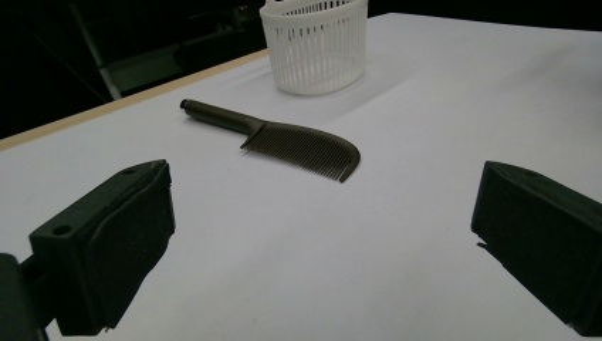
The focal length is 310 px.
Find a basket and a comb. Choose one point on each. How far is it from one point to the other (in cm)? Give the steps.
Basket: at (314, 29), depth ≈ 31.7 cm
Comb: at (313, 149), depth ≈ 27.4 cm
Offset across the image ≈ 12.8 cm
Depth offset = 31.7 - 27.4 = 4.3 cm
Total distance = √(offset across the image² + depth offset²) = √(12.8² + 4.3²) = 13.5 cm
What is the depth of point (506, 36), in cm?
49.7
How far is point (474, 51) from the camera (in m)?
0.45
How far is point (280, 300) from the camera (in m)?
0.17
